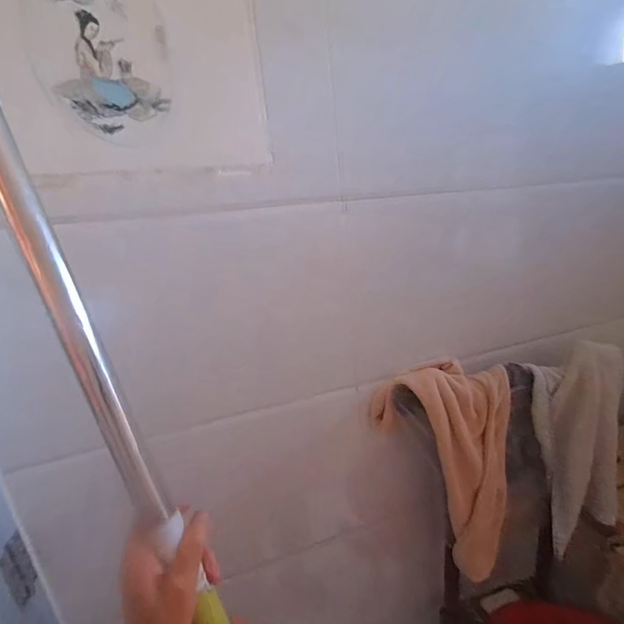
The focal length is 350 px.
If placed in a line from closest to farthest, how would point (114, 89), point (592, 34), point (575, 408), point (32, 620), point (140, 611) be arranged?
point (140, 611) < point (114, 89) < point (32, 620) < point (575, 408) < point (592, 34)

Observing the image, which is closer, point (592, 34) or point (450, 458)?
point (450, 458)

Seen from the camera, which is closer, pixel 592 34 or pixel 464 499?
pixel 464 499

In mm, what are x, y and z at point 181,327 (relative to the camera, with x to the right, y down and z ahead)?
(-180, 23, 496)

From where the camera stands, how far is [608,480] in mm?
624

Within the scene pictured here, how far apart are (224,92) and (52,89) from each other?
0.177 metres

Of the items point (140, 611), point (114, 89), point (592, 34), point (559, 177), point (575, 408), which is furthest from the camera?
point (592, 34)

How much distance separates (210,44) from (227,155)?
0.119 m

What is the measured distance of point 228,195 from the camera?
47.3cm

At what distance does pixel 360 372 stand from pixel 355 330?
7.4cm

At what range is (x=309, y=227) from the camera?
1.731 ft

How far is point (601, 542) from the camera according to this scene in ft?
2.136

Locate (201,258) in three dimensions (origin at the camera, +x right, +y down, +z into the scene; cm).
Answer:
(-14.9, -7.1, 48.9)

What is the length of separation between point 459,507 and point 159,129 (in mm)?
712

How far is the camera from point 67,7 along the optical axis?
385mm

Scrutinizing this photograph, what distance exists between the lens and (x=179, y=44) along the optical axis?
16.57 inches

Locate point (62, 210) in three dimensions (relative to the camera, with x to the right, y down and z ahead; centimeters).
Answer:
(-28.1, -11.3, 41.4)

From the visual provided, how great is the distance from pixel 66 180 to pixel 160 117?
0.128m

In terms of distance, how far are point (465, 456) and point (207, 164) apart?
579 mm

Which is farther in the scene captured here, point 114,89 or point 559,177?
point 559,177

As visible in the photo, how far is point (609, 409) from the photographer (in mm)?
595

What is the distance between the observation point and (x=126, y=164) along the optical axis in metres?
0.432

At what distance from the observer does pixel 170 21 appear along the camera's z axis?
0.414 meters
